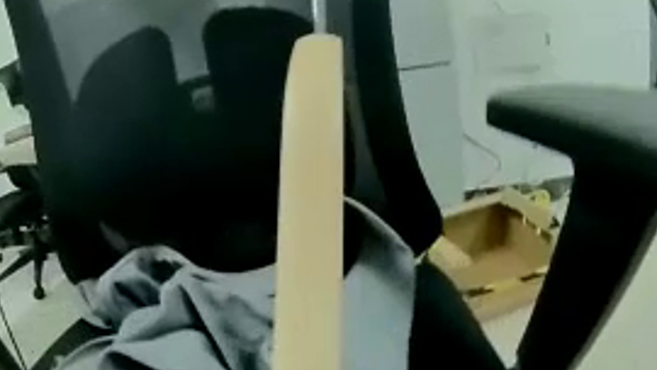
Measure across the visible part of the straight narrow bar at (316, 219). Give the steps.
Physical size ~ 1.6 cm
Edges: (279, 218), (345, 220)
Size in pixels = sqrt((345 - 279)**2 + (220 - 218)**2) = 66 px
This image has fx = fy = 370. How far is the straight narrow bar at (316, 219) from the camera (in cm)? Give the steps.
Distance = focal length * physical size / size in pixels = 370 * 1.6 / 66 = 9.0 cm
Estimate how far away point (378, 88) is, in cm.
36.2
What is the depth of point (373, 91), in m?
0.364
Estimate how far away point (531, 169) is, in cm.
135.9
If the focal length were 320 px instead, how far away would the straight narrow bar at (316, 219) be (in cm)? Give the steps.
Distance = focal length * physical size / size in pixels = 320 * 1.6 / 66 = 7.8 cm
